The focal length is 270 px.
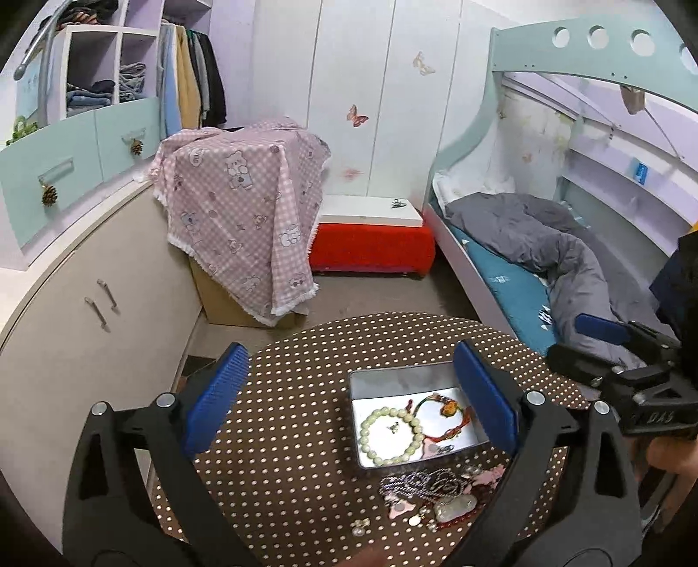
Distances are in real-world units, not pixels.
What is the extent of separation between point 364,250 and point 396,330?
1099 millimetres

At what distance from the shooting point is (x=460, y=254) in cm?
121.0

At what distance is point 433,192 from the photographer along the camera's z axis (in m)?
1.54

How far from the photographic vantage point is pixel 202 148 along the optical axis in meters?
0.74

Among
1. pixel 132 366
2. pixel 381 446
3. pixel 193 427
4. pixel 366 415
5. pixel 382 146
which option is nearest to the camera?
pixel 193 427

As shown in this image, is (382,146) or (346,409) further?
(382,146)

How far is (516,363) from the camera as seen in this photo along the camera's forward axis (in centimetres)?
31.7

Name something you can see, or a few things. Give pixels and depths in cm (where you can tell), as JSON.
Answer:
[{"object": "grey duvet", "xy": [545, 244], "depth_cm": 95.5}, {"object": "small pearl earring", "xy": [361, 527]}, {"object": "pale green bead bracelet", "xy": [383, 436]}, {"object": "beige cabinet", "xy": [87, 305]}, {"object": "pink checked cloth", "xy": [244, 210], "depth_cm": 85.0}, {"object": "round brown polka-dot table", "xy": [288, 436], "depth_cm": 23.2}]

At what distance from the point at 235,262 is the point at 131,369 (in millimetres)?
552

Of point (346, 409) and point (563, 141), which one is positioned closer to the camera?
point (346, 409)

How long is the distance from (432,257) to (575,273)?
851mm

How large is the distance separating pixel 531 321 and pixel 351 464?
2.837 feet

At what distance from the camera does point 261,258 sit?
0.94m

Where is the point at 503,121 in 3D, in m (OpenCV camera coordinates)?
(0.993, -0.965, 1.359)

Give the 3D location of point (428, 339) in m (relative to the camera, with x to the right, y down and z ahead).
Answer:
(0.107, 0.095, 0.350)

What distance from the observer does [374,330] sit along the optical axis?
1.187 feet

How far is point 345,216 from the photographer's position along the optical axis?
1387 mm

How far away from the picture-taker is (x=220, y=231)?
88.8 centimetres
